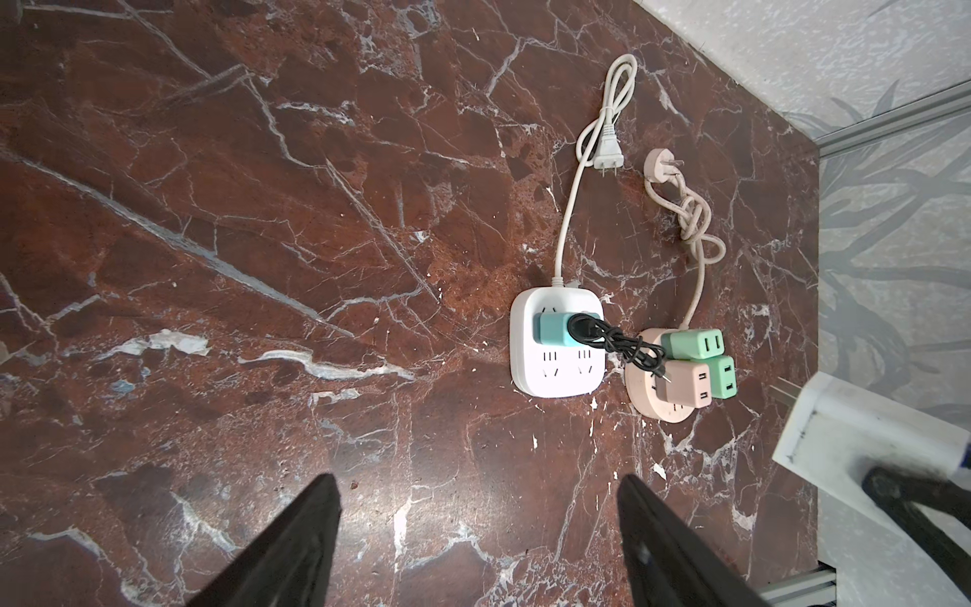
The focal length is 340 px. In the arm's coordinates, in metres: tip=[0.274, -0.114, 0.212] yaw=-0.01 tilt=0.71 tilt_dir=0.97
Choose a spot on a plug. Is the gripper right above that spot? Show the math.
Plug: at (686, 390)
Going straight down, the gripper lands at: (370, 395)
Offset right in the picture ≈ 0.299 m
Offset up in the picture ≈ -0.007 m
Picture right, in the arm's axes = (cos(yaw), sin(yaw)) = (cos(-0.01), sin(-0.01)) = (1.000, -0.010)
Picture up, in the arm's axes = (-sin(yaw), cos(yaw)) = (0.010, 1.000)
Move = offset right × picture right + offset up × picture up = 0.299 × (1.000, -0.010) + (-0.007) × (0.010, 1.000) = (0.299, -0.010) m
Goal = tip + move = (0.274, -0.114) + (0.299, -0.010) = (0.573, -0.124) m
Distance to move = √(0.299² + (-0.010)²) = 0.299 m
Lined up (within 0.02 m)? 0.299 ≥ 0.02, so no
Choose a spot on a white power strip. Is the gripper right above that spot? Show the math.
White power strip: at (554, 372)
Going straight down, the gripper lands at: (370, 395)
Offset right in the picture ≈ 0.161 m
Offset up in the picture ≈ 0.014 m
Picture right, in the arm's axes = (cos(yaw), sin(yaw)) = (cos(-0.01), sin(-0.01)) = (1.000, -0.010)
Picture up, in the arm's axes = (-sin(yaw), cos(yaw)) = (0.010, 1.000)
Move = offset right × picture right + offset up × picture up = 0.161 × (1.000, -0.010) + 0.014 × (0.010, 1.000) = (0.161, 0.012) m
Goal = tip + move = (0.274, -0.114) + (0.161, 0.012) = (0.435, -0.102) m
Distance to move = √(0.161² + 0.012²) = 0.161 m
Lined up (within 0.02 m)? 0.161 ≥ 0.02, so no
